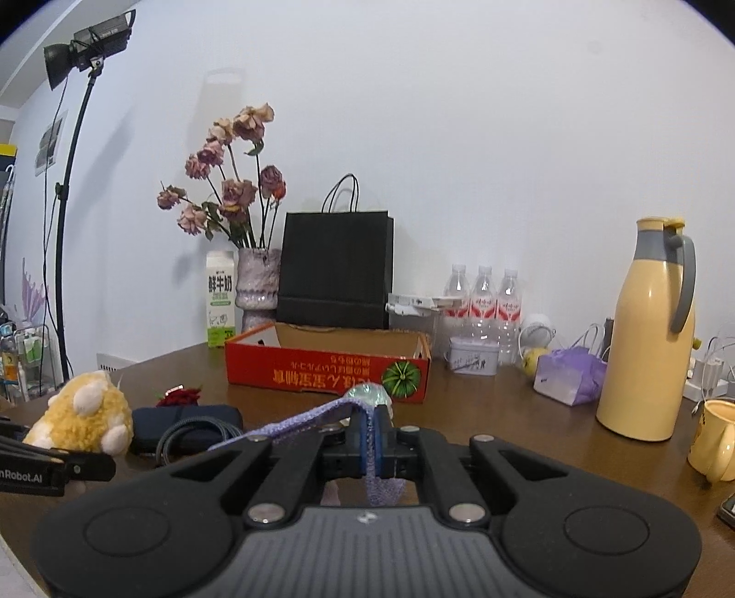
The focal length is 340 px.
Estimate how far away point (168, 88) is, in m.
0.892
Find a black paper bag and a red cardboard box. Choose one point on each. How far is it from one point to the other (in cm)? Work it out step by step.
Black paper bag: at (335, 258), depth ~ 74.4 cm
Red cardboard box: at (279, 356), depth ~ 51.7 cm
Offset across the image ~ 21.0 cm
Depth offset = 74.4 - 51.7 = 22.7 cm
Distance = sqrt(offset across the image**2 + depth offset**2) = sqrt(21.0**2 + 22.7**2) = 30.9 cm
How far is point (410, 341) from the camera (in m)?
0.723
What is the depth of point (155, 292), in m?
1.010
